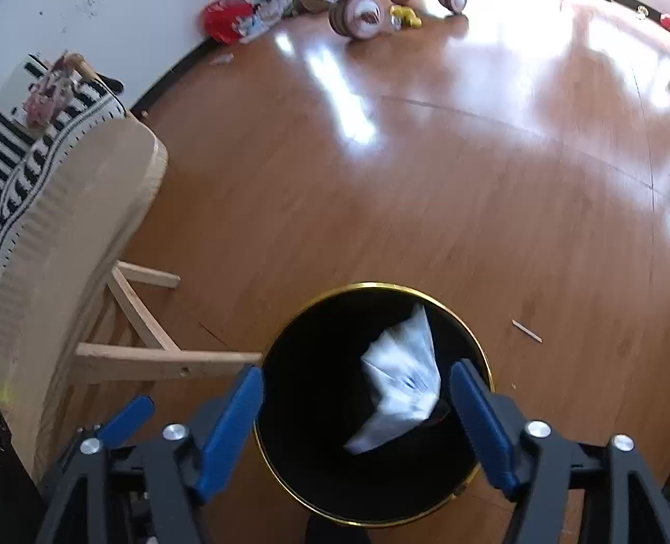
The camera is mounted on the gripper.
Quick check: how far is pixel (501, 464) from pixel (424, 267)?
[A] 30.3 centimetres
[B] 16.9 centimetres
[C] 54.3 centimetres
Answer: C
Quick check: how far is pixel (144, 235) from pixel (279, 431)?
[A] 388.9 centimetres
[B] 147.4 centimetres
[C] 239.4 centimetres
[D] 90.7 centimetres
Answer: D
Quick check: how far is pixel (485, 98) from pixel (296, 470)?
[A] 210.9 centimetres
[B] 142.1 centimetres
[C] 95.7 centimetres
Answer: C
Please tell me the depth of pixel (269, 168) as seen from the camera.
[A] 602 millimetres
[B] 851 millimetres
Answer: B
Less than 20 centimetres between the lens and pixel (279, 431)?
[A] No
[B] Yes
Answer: A
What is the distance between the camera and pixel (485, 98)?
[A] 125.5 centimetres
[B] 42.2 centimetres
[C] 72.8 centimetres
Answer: C
